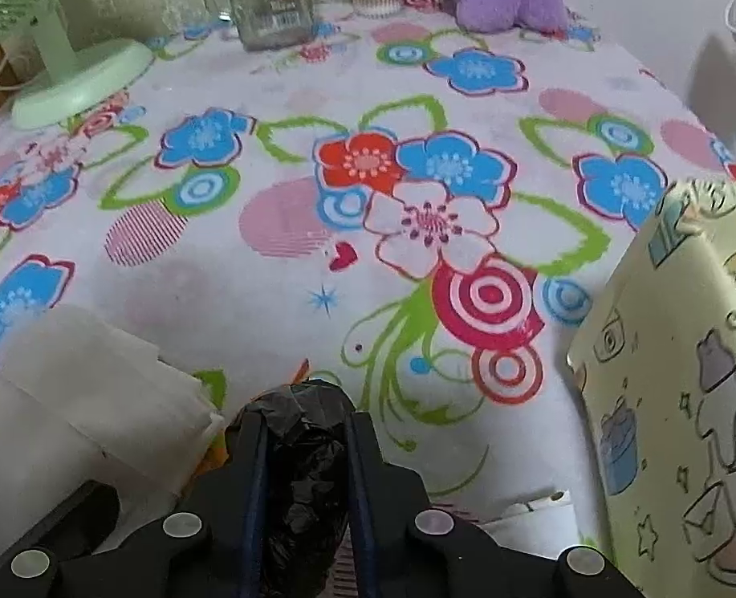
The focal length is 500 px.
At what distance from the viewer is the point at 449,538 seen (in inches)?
2.93

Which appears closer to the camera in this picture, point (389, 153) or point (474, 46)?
point (389, 153)

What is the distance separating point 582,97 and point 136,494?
1.250ft

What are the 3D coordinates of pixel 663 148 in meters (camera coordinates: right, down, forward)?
(0.210, -0.104, 0.292)

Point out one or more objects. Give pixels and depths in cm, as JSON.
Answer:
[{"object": "yellow cartoon-print box", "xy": [709, 396], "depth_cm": 9.2}, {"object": "crumpled black plastic bag", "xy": [300, 461], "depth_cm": 11.2}]

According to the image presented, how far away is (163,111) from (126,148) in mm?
54

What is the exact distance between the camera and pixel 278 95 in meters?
0.36

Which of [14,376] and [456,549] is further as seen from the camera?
[14,376]

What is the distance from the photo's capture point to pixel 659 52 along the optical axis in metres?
0.59

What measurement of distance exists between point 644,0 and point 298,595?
2.530ft

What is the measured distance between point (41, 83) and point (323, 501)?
558 mm

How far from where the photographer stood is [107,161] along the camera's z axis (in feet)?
1.07

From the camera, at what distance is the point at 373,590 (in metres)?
0.07

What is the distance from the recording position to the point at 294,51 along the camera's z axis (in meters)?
0.42

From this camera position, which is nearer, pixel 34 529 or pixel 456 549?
pixel 456 549

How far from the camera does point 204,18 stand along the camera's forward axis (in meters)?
0.51

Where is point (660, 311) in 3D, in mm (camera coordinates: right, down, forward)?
(79, 3, 116)

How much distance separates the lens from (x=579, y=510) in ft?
0.52
